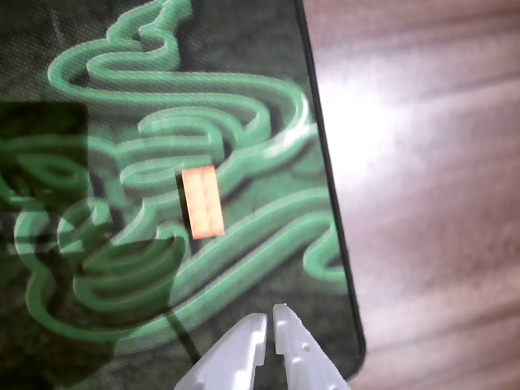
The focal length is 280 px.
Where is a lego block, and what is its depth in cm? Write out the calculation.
Position in the image: (204, 202)
Edge pixels: (198, 168), (208, 236)
Apparent span = √((208 − 198)² + (236 − 168)²) = 69 px
Real span ≈ 3.6 cm
Depth = focal length × real span ÷ apparent span = 280 × 3.6 ÷ 69 = 14.6 cm
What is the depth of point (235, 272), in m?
0.16
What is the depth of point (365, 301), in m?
0.18
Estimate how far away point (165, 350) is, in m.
0.17
